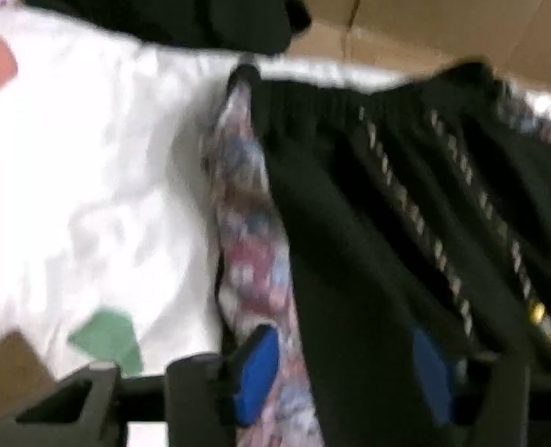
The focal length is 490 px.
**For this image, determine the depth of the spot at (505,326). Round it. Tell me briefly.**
Looks like 31cm.

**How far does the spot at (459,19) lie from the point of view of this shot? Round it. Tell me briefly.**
53cm, roughly.

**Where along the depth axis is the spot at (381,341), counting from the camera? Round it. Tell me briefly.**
Around 30cm.

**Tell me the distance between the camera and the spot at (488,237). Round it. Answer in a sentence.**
That's 34cm.

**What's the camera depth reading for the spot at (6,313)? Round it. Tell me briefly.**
About 30cm from the camera.

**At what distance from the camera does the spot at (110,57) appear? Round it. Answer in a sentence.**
That's 42cm.

